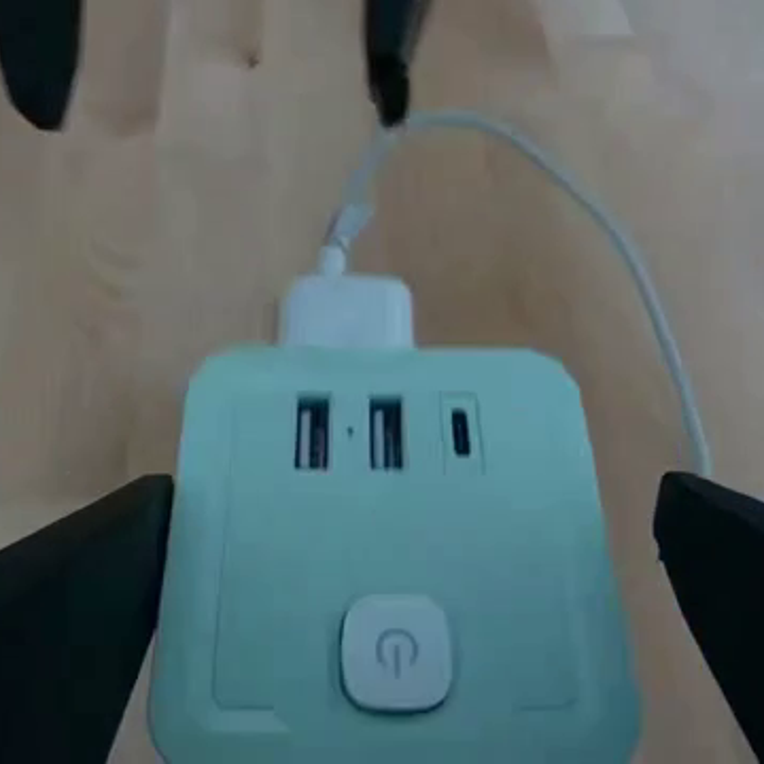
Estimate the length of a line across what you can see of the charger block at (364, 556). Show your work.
Real size ≈ 6.2 cm
Edges: (168, 556), (608, 556)
Size in pixels = 608 − 168 = 440 px
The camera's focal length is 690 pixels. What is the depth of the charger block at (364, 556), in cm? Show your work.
Depth = focal length × real size ÷ size in pixels = 690 × 6.2 ÷ 440 = 9.7 cm
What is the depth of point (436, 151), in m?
0.266
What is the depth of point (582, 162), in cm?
26.6
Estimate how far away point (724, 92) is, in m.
0.292
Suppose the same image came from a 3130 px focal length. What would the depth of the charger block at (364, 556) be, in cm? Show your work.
Depth = focal length × real size ÷ size in pixels = 3130 × 6.2 ÷ 440 = 44.1 cm
